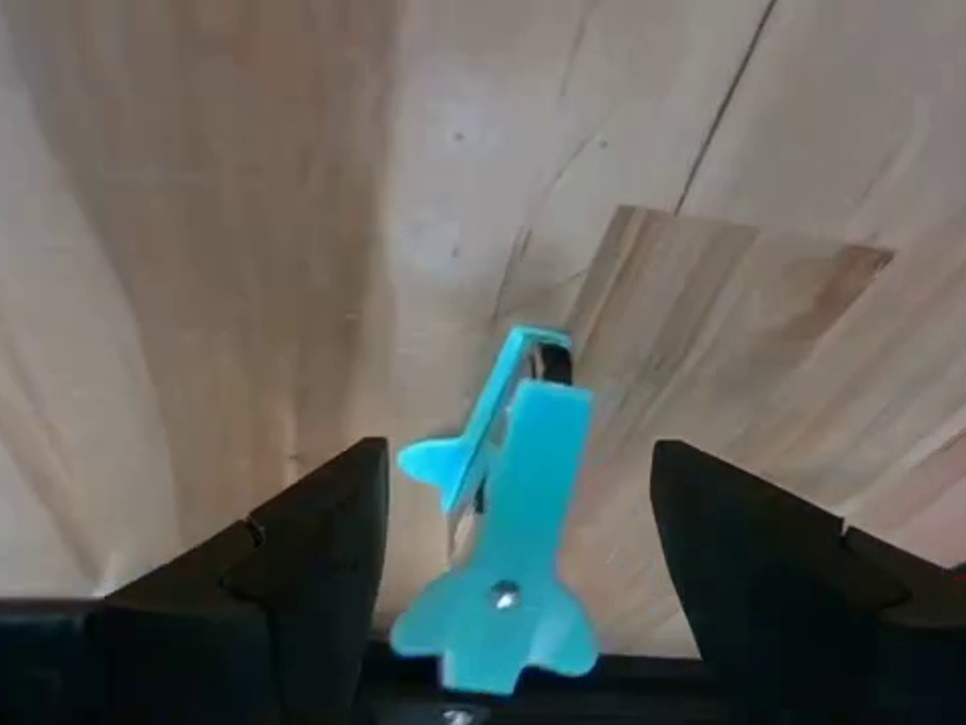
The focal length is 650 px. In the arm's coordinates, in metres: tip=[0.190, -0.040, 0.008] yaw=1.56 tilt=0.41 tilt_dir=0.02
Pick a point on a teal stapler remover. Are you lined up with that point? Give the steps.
Teal stapler remover: at (500, 512)
Spot straight below the gripper: (523, 482)
Error right in the picture ~ -0.005 m
Error up in the picture ~ 0.005 m (as if seen from straight overhead; perspective puts the point's pixel below the landing spot)
Picture right, in the arm's axes = (cos(yaw), sin(yaw)) = (cos(1.56), sin(1.56)) = (0.011, 1.000)
Picture up, in the arm's axes = (-sin(yaw), cos(yaw)) = (-1.000, 0.011)
Move = error right * picture right + error up * picture up = -0.005 * (0.011, 1.000) + 0.005 * (-1.000, 0.011) = (-0.005, -0.005) m
Goal = tip + move = (0.190, -0.040) + (-0.005, -0.005) = (0.185, -0.045) m
Distance to move = sqrt((-0.005)**2 + (-0.005)**2) = 0.007 m
Lined up (within 0.02 m)? 0.007 < 0.02, so yes
